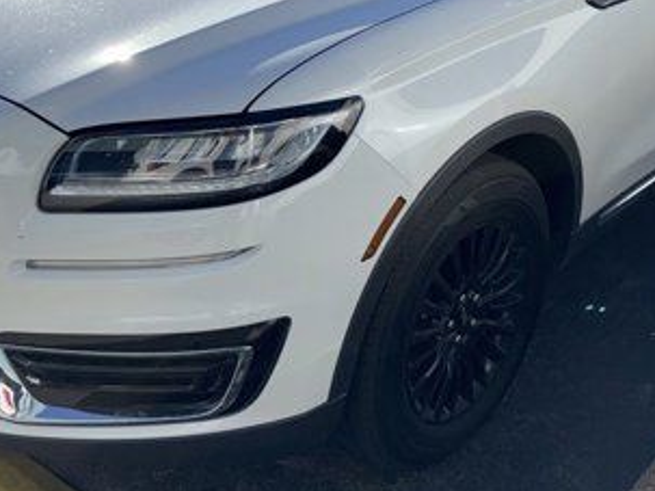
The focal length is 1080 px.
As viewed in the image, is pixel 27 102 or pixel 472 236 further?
pixel 472 236

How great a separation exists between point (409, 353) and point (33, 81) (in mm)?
1078

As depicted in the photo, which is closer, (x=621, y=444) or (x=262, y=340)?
(x=262, y=340)

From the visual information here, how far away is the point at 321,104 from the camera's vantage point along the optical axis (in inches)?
83.9

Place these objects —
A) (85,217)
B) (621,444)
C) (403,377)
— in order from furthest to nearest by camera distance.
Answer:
1. (621,444)
2. (403,377)
3. (85,217)

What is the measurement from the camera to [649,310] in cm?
371

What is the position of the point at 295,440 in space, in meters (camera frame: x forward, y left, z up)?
(2.36, 0.07, -0.42)

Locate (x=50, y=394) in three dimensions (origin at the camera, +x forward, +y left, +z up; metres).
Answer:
(2.25, 0.56, -0.30)

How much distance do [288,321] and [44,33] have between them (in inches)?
31.4

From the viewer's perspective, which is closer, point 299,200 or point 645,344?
point 299,200

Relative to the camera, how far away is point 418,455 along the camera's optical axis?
2.74 m

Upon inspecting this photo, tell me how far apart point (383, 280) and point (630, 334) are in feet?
5.03

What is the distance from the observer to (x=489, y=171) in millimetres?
2586

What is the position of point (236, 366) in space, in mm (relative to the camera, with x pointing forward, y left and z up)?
(2223, 184, -245)

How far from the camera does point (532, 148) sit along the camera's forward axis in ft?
9.19

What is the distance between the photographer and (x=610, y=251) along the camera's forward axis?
13.4ft

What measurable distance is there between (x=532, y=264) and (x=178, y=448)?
3.78 feet

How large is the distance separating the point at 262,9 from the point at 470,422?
4.15 ft

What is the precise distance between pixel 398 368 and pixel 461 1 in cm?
86

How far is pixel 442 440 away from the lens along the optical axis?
2813 millimetres

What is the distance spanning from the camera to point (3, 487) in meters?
2.86

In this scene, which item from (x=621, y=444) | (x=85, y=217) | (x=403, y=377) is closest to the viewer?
(x=85, y=217)

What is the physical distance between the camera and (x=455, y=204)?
8.13ft
